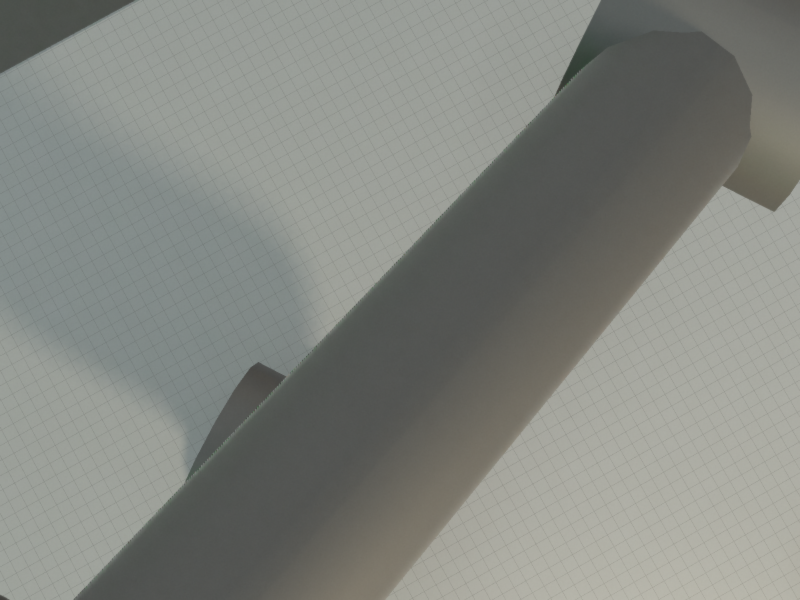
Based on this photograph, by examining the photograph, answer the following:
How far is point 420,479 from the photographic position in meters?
0.532

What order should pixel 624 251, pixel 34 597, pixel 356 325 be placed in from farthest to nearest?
pixel 34 597 → pixel 624 251 → pixel 356 325

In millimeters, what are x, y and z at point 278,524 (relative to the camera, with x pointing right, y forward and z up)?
(-36, 503, -67)

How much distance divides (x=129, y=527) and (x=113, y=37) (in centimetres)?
30.4

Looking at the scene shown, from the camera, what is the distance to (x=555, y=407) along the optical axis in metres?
1.034

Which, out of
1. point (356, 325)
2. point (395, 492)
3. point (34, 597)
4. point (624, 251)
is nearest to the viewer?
point (395, 492)

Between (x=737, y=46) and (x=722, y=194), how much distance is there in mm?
400

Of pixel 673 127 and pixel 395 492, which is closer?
pixel 395 492

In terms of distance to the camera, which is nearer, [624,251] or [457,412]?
[457,412]

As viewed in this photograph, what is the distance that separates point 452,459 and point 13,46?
1268 millimetres

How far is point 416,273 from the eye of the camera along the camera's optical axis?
1.882 feet

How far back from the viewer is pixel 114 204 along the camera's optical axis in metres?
1.049

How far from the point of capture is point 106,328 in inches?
41.01

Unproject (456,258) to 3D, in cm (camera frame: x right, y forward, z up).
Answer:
(1.9, 57.5, 1.4)

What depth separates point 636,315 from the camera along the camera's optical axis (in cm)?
104.0

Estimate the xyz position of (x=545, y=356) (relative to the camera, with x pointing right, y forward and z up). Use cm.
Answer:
(4.9, 57.4, -1.9)

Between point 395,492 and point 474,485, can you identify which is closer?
point 395,492

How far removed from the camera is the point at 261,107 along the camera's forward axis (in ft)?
3.460

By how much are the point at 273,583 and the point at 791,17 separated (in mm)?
314

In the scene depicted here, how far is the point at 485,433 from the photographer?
554mm

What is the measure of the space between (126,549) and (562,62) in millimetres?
617

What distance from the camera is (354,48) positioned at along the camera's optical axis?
3.471ft

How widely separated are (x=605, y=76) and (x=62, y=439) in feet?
1.688
